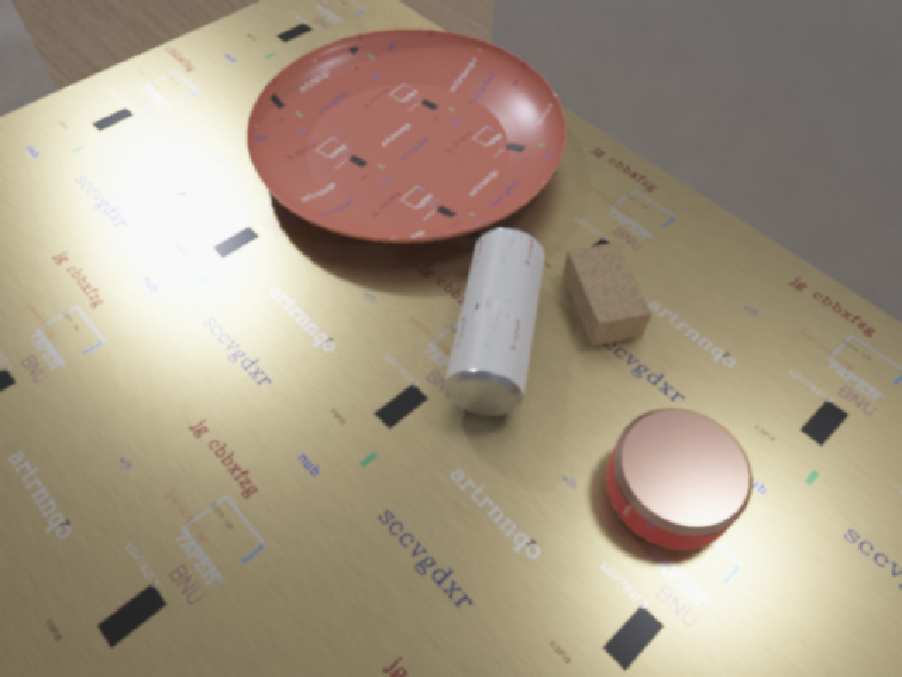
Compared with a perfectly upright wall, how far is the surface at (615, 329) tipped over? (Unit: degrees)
0 deg
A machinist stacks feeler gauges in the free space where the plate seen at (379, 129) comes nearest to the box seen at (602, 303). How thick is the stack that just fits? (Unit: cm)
6 centimeters
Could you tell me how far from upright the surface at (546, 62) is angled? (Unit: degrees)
0 deg
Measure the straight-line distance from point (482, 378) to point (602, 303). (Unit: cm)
12 centimeters
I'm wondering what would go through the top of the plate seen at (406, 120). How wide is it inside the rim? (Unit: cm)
28 centimeters
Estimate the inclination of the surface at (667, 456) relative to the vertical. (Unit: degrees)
90 deg
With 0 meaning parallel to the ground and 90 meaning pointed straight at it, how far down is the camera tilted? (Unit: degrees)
55 deg
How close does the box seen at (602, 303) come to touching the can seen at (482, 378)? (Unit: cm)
2 centimeters
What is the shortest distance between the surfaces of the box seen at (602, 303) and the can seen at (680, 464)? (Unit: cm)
7 centimeters
